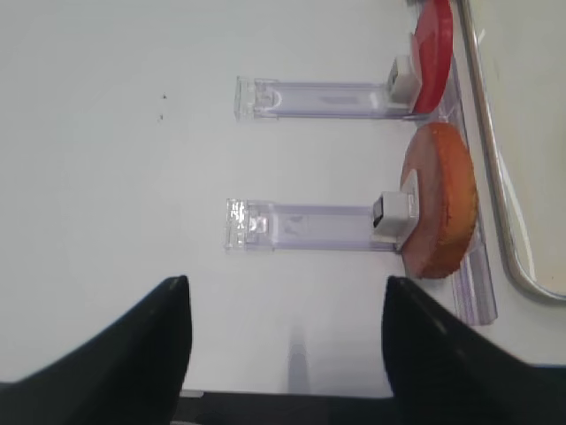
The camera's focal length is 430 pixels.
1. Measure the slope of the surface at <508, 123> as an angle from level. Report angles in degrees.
Roughly 2°
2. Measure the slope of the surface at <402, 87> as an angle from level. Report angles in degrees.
Roughly 89°
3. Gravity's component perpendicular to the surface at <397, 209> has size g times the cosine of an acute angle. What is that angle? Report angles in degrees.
Roughly 14°
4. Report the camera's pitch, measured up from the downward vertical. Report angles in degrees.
Roughly 22°
